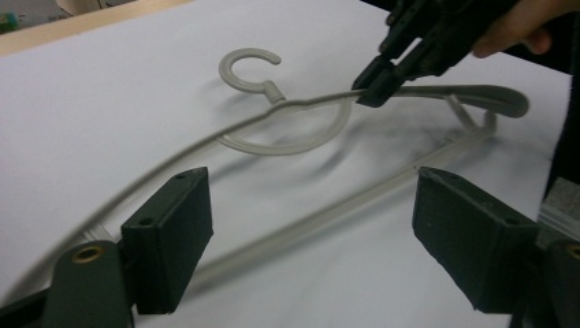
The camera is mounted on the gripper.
### Please report the distance between the lens and the spot at (17, 176).
about 212 mm

### I'd like the distance from the camera to the spot at (248, 101).
about 305 mm

### Compare the depth of the spot at (350, 260) and the spot at (257, 34); which is closer to the camera?
the spot at (350, 260)

### distance camera the spot at (47, 219)
about 194 mm

### Need the camera-distance difference: the spot at (34, 21) minus the spot at (400, 265).
about 1387 mm

### Checking: how far is the spot at (400, 265) from the spot at (248, 101)?
about 206 mm

